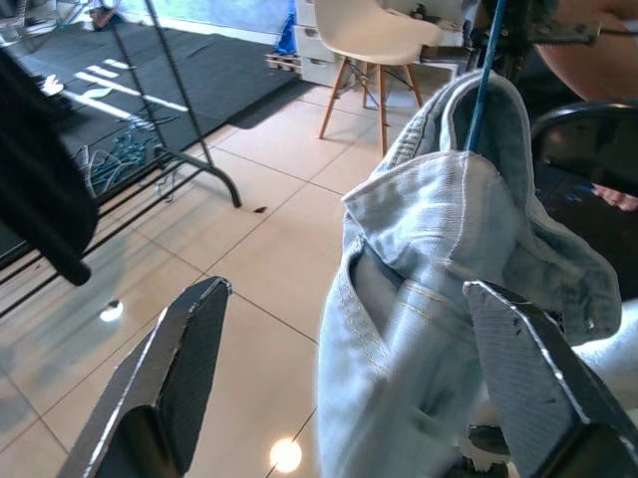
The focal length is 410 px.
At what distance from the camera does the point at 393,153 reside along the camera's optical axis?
0.726 feet

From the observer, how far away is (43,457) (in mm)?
893

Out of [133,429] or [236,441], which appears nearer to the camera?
[133,429]

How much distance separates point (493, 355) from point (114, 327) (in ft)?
3.90

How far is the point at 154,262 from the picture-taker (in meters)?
1.26

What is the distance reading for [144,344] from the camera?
7.6 cm

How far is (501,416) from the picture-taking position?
8.9 cm

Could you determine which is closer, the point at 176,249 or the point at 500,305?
the point at 500,305

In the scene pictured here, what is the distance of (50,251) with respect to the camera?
947 millimetres

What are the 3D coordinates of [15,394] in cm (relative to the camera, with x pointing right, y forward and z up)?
(-74.9, 98.8, -38.5)

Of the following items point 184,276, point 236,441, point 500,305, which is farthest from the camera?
point 184,276

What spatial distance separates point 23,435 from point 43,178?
59.4cm

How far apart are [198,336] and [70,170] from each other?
1.17 meters

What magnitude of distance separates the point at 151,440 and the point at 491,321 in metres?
0.08

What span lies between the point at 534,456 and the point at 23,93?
120.7 centimetres

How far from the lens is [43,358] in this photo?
104.5 cm

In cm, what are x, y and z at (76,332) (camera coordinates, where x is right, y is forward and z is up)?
(-66.5, 109.2, -25.6)

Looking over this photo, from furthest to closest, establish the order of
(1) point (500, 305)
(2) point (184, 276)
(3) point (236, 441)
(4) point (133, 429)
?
(2) point (184, 276)
(3) point (236, 441)
(1) point (500, 305)
(4) point (133, 429)

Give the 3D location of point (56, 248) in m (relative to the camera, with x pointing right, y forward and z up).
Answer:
(-0.624, 0.949, -0.026)

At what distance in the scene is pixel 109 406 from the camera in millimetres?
67

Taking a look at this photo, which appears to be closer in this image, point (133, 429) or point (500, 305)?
point (133, 429)

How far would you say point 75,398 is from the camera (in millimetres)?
970
